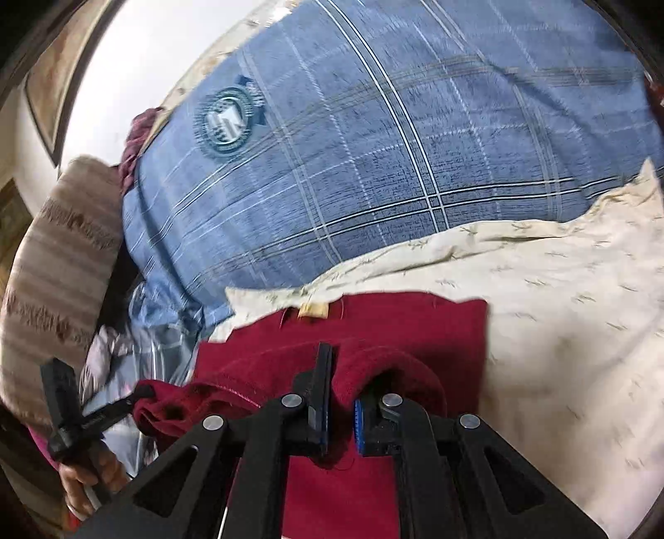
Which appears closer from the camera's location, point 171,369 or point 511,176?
point 511,176

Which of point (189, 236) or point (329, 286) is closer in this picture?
point (329, 286)

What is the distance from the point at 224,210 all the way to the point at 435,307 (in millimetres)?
360

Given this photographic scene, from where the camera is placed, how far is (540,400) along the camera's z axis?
12.9 centimetres

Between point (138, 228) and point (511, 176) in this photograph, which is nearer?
point (511, 176)

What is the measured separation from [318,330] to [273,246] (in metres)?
0.164

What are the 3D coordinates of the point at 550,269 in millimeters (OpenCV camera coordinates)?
(217, -14, 192)

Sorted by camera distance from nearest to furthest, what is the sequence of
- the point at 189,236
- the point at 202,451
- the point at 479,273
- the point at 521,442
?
the point at 202,451 → the point at 521,442 → the point at 479,273 → the point at 189,236

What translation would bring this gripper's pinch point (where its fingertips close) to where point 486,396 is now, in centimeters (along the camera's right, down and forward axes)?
(11.5, 5.0, 3.0)

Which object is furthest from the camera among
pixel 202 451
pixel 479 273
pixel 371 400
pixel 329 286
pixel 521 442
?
pixel 329 286

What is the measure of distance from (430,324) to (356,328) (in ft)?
0.267

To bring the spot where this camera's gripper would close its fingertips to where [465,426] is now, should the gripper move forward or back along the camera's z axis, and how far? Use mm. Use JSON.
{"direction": "back", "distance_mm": 67}

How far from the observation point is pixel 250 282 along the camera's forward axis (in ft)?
1.439

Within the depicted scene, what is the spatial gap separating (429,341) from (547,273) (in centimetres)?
14.4

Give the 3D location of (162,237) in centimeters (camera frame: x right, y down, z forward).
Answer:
(-41.4, -11.1, 50.4)

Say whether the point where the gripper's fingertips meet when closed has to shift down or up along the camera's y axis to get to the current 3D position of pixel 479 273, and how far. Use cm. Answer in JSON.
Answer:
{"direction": "up", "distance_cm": 4.8}

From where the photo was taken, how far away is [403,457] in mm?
54

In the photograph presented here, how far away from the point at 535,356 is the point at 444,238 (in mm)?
174

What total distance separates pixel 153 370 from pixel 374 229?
54.6 centimetres

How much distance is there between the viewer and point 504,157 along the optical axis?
8.25 inches

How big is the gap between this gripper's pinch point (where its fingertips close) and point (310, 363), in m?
0.018

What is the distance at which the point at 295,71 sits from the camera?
0.250m

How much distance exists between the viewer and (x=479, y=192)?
24.3 cm

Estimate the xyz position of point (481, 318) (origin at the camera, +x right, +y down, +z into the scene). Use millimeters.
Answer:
(129, 31, 200)

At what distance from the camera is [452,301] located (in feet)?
0.772

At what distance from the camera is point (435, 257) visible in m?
0.293

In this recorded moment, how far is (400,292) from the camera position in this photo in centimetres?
28.2
